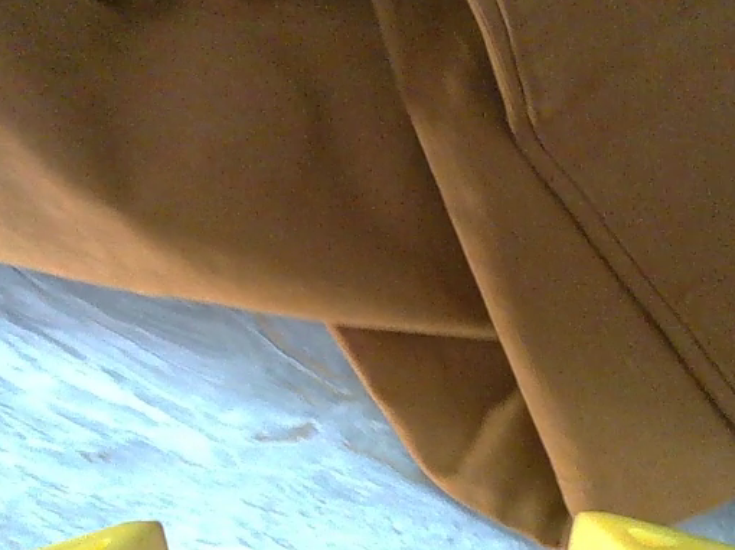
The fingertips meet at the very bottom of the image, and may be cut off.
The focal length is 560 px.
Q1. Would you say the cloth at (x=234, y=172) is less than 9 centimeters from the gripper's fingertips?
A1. No.

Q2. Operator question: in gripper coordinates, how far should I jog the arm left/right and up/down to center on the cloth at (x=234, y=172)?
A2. 4.0 centimeters to the left, 4.3 centimeters up.

